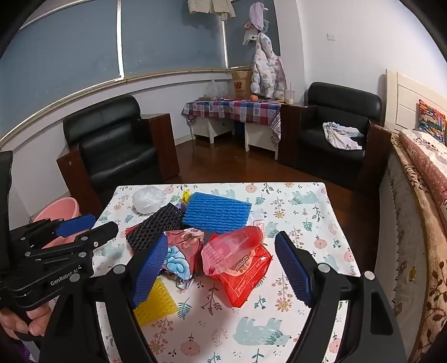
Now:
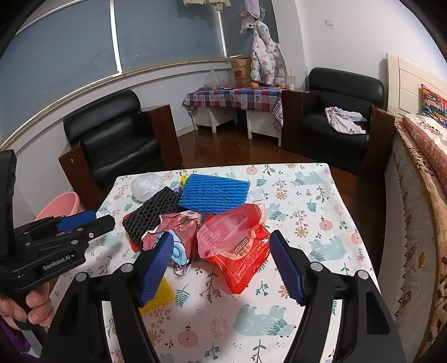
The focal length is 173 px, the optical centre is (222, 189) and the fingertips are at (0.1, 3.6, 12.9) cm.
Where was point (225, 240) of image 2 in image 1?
[227, 257]
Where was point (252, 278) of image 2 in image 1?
[250, 293]
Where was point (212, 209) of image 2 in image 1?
[215, 228]
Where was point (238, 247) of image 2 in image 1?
[239, 264]
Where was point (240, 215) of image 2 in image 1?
[241, 235]
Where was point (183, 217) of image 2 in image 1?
[187, 235]
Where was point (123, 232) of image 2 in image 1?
[124, 243]
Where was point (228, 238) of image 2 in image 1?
[230, 256]
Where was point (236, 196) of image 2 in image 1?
[238, 217]
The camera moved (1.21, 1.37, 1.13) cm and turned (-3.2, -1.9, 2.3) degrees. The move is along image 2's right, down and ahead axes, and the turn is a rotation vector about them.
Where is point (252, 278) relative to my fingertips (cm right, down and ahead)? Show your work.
In image 1: (250, 293)
Lens distortion: too large to triangulate
Depth by eye ≈ 18.6 cm
Right of the camera ≈ 3.6 cm
Down from the camera ≈ 10.7 cm
Offset = (right, down, depth) - fingertips = (3.6, 10.7, 18.6) - (0.1, 3.6, 12.9) = (3.5, 7.1, 5.7) cm
Between the fingers? no
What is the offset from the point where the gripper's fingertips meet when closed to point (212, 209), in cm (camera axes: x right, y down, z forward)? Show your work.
In image 1: (215, 228)
Lens distortion: small
Corrected for the turn = (215, 228) rotated by (3.2, 1.9, -2.3) degrees = (222, 218)
Disparity in x = 222 - 212 = 10 px
Pixels from centre = 222 - 222 = 0 px
Depth = (focal length × move right - pixels from centre × move ahead) / disparity = (173 × 1.21 - 0 × 1.13) / 10 = (209.33 - 0) / 10 = 209.33 / 10 = 20.9 cm
Right of the camera = (x - centre x) × depth / focal length = (212 - 222) × 20.9 / 173 = -1.2 cm
Down from the camera = (y - centre y) × depth / focal length = (209 - 189) × 20.9 / 173 = 2.4 cm
Offset = (right, down, depth) - fingertips = (-1.2, 2.4, 20.9) - (0.1, 3.6, 12.9) = (-1.3, -1.2, 8.0) cm
Between the fingers? no
